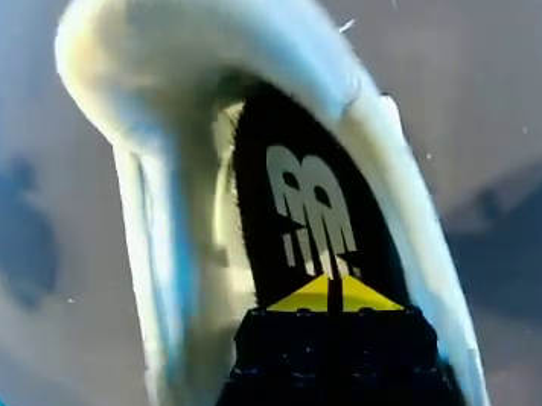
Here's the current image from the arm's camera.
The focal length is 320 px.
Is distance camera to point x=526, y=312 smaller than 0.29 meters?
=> yes
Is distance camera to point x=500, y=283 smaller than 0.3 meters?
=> yes
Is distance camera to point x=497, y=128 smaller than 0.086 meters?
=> no
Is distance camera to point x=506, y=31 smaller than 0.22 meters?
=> yes
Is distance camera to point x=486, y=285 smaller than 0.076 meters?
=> no
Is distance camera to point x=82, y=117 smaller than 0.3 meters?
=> yes
